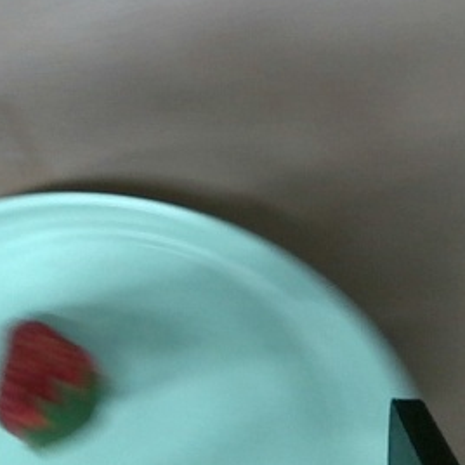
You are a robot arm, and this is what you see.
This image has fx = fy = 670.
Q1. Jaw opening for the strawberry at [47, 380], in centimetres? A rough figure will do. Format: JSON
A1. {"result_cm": 3}

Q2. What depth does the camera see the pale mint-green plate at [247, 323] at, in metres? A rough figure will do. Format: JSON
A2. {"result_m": 0.21}

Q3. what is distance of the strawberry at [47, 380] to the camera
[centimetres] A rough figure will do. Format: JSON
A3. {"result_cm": 19}

